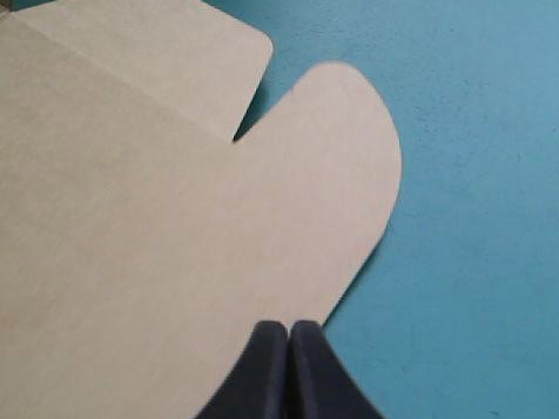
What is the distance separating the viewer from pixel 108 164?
0.332 meters

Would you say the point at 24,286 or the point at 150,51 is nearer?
the point at 24,286

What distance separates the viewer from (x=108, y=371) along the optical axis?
25.6 centimetres

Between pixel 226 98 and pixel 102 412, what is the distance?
0.215 meters

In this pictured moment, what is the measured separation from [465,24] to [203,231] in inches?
12.07

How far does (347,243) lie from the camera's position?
12.56 inches

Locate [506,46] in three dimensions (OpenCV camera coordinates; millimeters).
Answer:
(181, -130, 466)

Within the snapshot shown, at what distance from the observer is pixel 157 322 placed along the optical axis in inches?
10.80

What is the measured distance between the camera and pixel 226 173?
34.1 centimetres

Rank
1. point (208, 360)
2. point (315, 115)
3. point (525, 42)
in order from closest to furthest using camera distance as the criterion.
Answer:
point (208, 360) < point (315, 115) < point (525, 42)

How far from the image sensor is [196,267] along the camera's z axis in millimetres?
297

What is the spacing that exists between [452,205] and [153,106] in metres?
0.195

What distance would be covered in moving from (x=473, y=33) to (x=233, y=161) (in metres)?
0.251

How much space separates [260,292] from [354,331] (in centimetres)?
5.0

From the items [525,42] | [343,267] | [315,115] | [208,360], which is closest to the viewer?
[208,360]

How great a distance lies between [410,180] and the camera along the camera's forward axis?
14.03 inches

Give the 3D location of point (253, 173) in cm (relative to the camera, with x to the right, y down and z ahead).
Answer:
(-1.6, -2.2, 34.4)

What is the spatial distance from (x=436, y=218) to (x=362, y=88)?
0.121 metres

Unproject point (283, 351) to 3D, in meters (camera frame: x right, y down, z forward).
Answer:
(0.001, 0.025, 0.103)

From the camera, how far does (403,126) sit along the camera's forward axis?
1.274 feet

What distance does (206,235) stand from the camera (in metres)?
0.310

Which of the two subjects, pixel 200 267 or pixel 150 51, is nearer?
pixel 200 267
